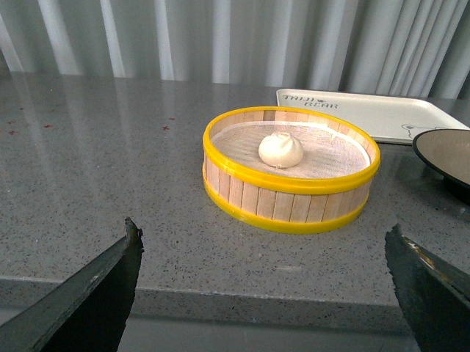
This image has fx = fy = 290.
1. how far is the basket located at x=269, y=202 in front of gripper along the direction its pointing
Close to 169 mm.
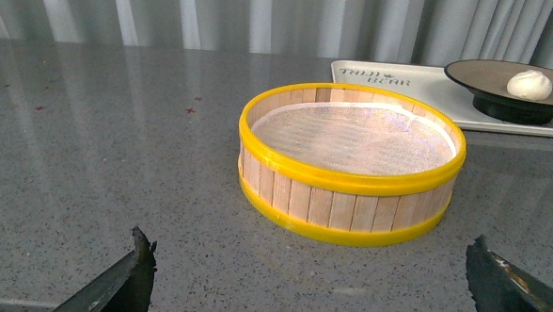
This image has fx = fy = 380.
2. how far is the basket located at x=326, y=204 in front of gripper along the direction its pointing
Close to 169 mm.
